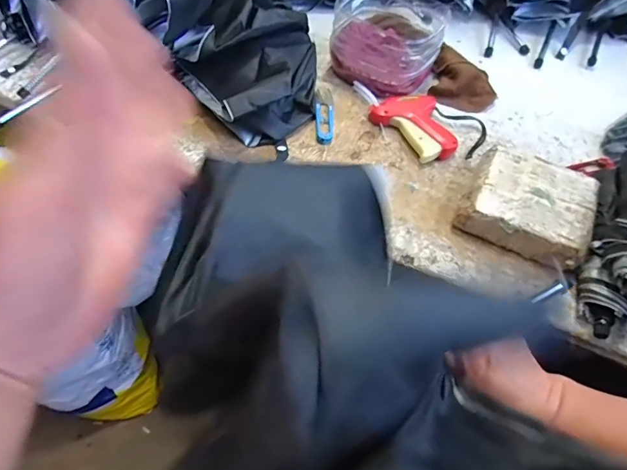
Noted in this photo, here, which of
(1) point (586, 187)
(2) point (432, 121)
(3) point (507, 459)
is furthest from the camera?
(2) point (432, 121)

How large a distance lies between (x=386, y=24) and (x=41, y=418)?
1187 millimetres

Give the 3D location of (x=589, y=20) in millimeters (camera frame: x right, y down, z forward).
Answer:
(505, -394, 778)

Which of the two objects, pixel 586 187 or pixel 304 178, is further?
pixel 586 187

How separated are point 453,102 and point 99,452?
1.19m

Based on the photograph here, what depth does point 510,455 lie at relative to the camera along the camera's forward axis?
0.751ft

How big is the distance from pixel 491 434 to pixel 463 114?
0.51 metres

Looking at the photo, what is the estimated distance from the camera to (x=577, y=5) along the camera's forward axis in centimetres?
74.9

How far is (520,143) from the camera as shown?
617 mm

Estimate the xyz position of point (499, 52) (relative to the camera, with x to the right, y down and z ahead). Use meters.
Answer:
(0.324, -0.319, 0.741)

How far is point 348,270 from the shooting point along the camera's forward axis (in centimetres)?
26.8

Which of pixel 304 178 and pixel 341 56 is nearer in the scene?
pixel 304 178

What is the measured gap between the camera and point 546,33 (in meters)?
0.78

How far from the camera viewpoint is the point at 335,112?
2.074 feet

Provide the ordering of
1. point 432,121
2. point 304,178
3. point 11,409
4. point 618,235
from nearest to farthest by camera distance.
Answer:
1. point 11,409
2. point 304,178
3. point 618,235
4. point 432,121

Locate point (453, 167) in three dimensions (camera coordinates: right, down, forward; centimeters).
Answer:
(19.2, -9.3, 58.2)

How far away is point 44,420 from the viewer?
3.450ft

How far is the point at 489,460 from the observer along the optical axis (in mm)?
231

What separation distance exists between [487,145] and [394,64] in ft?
0.62

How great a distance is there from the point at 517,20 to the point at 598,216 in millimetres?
473

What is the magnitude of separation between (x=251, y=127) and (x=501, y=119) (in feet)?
1.24

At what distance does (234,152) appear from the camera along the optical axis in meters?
0.58
